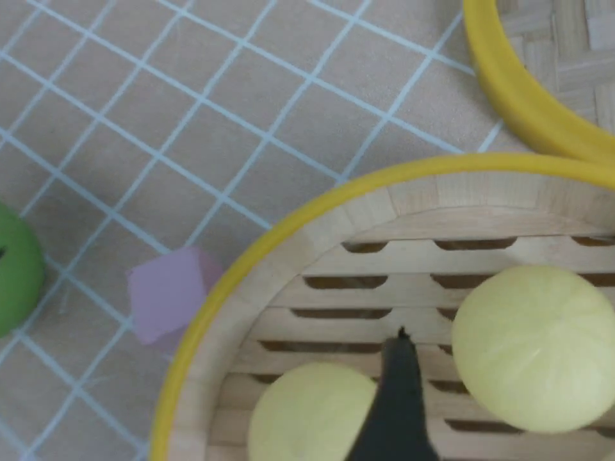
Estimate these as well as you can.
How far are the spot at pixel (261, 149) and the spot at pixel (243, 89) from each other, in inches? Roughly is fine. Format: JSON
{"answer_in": 2}
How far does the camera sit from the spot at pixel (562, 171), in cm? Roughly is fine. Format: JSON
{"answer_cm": 20}
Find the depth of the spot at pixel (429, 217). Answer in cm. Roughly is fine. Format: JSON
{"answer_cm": 22}
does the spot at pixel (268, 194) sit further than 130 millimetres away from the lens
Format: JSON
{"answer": true}
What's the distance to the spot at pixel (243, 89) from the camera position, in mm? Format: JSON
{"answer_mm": 342}
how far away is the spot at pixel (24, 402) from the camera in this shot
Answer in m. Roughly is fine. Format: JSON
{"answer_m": 0.31}
